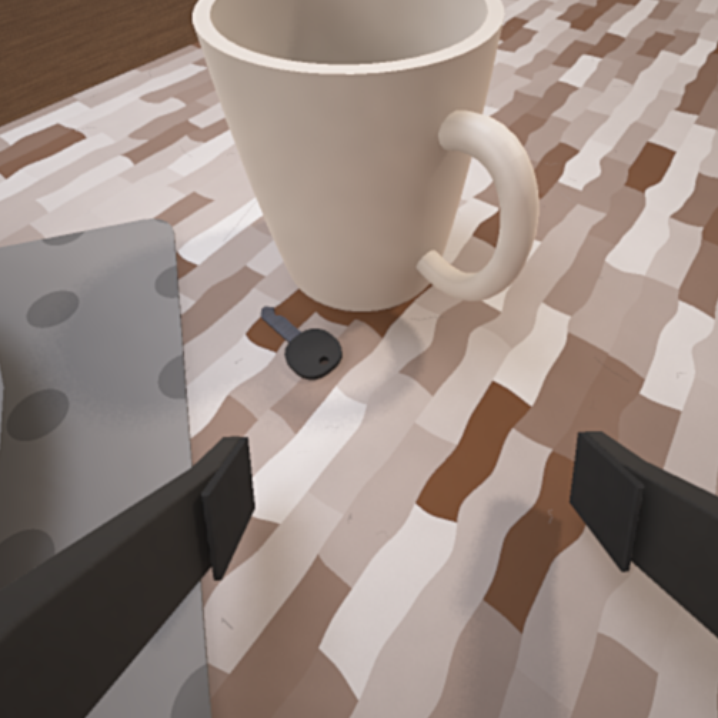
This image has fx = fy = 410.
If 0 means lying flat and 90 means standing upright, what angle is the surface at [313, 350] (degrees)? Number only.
1
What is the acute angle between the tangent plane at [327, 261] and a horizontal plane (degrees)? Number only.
85
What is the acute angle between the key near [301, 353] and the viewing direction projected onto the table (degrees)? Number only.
40
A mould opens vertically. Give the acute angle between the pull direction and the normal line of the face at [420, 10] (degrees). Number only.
89
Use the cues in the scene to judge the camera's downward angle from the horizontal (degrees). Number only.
58
